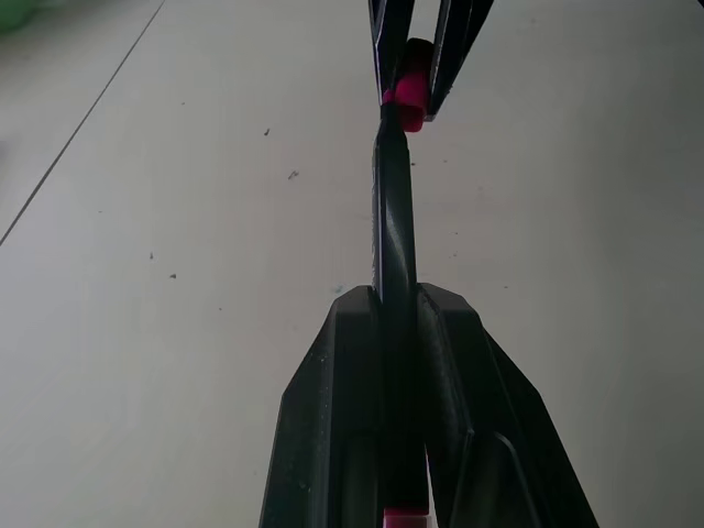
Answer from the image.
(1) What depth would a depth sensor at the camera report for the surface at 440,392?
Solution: In camera coordinates, the surface at 440,392 has a depth of 0.069 m.
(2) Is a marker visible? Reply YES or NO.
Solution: YES
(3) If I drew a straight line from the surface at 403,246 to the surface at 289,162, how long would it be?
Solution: The straight-line distance between the surface at 403,246 and the surface at 289,162 is 0.134 m.
